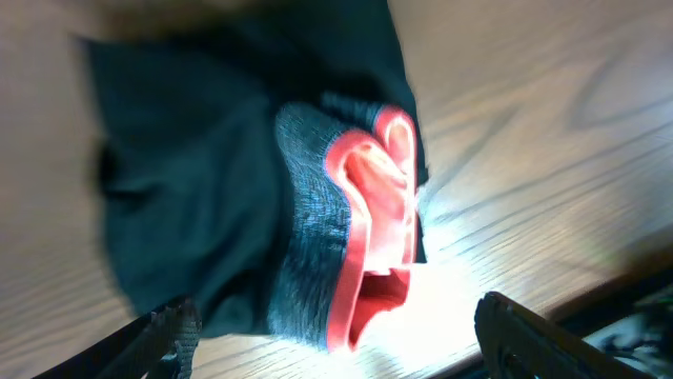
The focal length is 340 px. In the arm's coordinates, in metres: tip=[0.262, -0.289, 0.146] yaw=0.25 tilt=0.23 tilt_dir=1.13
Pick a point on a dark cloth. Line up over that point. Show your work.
Dark cloth: at (195, 90)
Where the gripper would land: (311, 207)
Error right in the image ≈ -0.057 m
Error up in the image ≈ 0.059 m
Image right, in the arm's axes = (cos(yaw), sin(yaw)) = (cos(0.25), sin(0.25)) = (0.969, 0.247)
Image up, in the arm's axes = (-sin(yaw), cos(yaw)) = (-0.247, 0.969)
Move = error right × image right + error up × image up = -0.057 × (0.969, 0.247) + 0.059 × (-0.247, 0.969) = (-0.070, 0.043) m
Goal = tip + move = (0.262, -0.289) + (-0.070, 0.043) = (0.192, -0.246) m
Distance to move = √((-0.070)² + 0.043²) = 0.082 m
Already lined up (within 0.02 m)? 0.082 ≥ 0.02, so no
